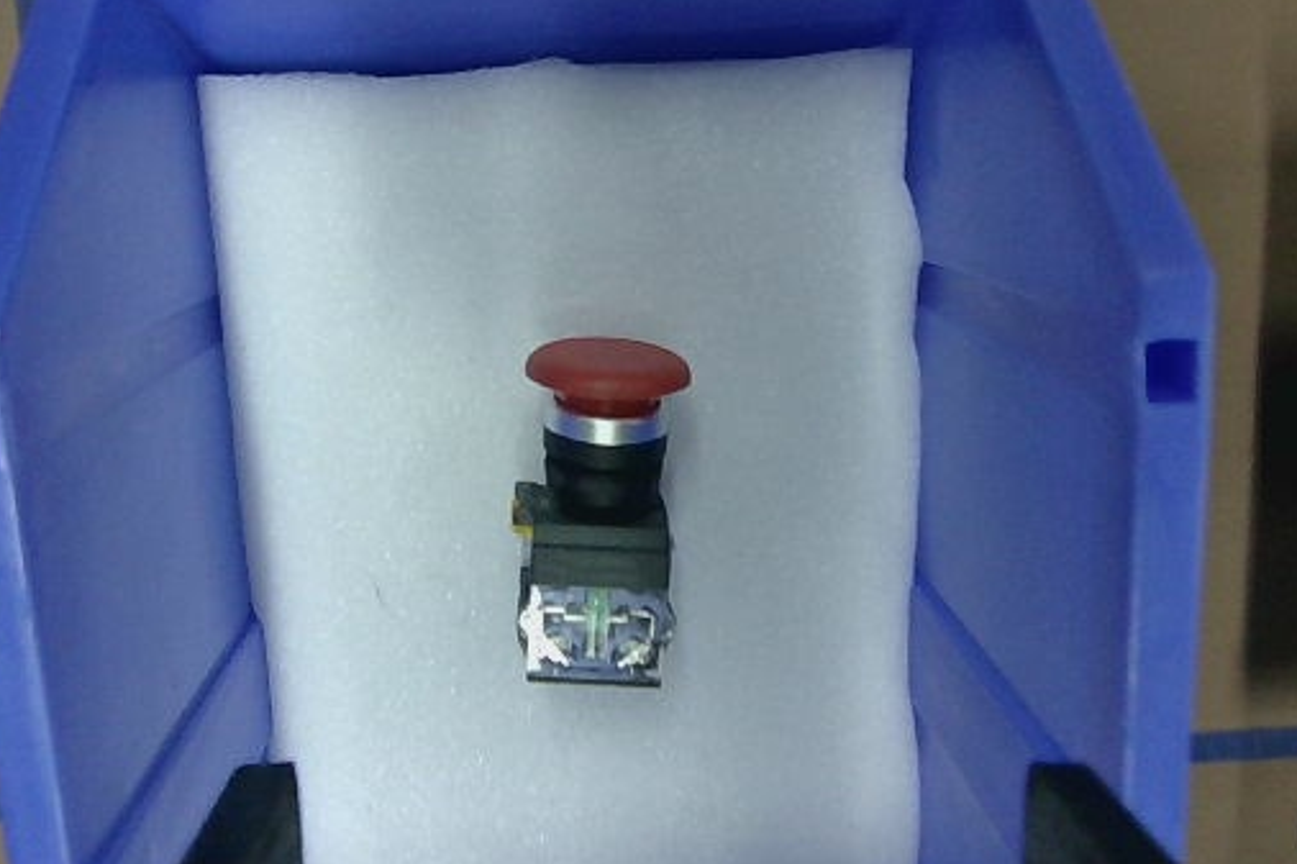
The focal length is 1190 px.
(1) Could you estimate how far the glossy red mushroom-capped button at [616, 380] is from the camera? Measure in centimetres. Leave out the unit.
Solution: 26.3
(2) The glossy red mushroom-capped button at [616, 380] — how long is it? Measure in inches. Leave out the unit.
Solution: 1.4
